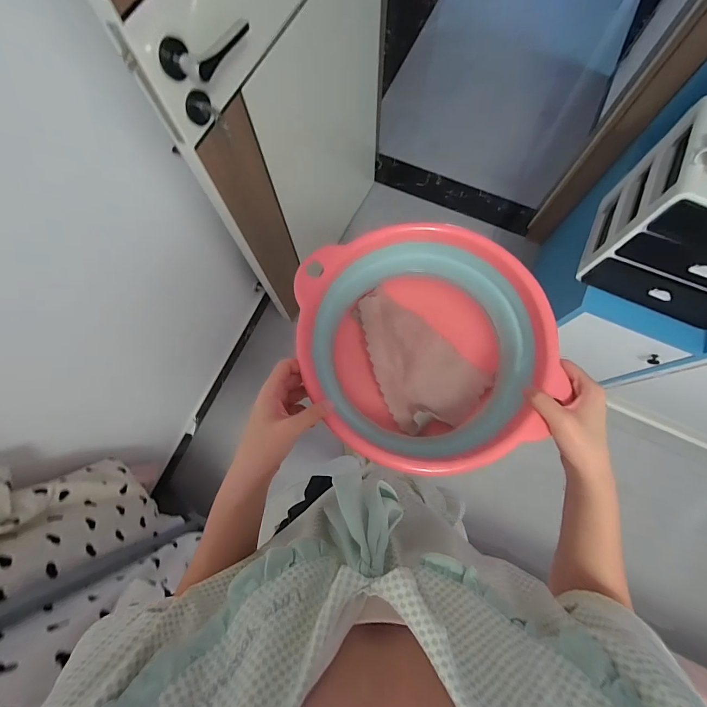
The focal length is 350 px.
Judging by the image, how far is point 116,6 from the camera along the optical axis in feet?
1.439

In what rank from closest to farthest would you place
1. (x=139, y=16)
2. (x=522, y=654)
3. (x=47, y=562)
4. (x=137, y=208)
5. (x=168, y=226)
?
(x=522, y=654), (x=139, y=16), (x=47, y=562), (x=137, y=208), (x=168, y=226)

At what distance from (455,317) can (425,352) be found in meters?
0.072

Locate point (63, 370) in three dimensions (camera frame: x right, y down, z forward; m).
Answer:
(-0.619, 0.035, 0.750)

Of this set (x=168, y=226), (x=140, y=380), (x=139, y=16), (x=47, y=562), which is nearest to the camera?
(x=139, y=16)

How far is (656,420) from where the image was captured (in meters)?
1.538

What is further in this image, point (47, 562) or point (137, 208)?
point (137, 208)

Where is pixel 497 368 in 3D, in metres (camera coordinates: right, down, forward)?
(0.177, 0.019, 0.434)

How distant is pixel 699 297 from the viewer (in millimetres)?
801

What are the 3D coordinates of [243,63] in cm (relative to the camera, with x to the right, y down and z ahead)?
(-20.7, -54.8, 66.4)

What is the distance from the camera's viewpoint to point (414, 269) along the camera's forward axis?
1.470ft

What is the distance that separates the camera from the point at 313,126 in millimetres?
1289

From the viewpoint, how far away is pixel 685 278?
0.772 m

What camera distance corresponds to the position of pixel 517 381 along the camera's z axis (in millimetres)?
393

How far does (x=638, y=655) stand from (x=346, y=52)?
152.1cm

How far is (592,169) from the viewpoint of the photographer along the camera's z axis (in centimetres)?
119.8

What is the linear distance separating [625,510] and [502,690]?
5.851 feet

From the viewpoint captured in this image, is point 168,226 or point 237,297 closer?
point 168,226

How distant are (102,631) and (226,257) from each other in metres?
1.071

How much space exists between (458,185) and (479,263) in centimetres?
150.2

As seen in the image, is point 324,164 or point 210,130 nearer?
point 210,130

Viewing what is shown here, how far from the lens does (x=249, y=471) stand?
30.8cm

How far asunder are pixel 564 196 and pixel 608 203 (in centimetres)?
50.8
